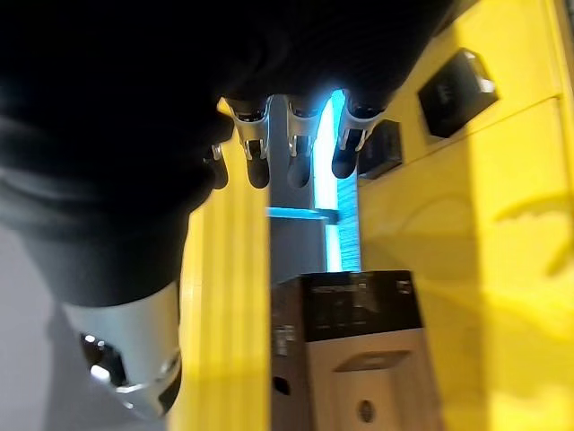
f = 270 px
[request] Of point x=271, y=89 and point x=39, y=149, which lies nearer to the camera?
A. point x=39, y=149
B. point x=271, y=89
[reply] A
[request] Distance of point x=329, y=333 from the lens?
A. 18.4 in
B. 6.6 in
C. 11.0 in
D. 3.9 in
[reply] A
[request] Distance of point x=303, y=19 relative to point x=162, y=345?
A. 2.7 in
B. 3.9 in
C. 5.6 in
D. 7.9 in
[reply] B
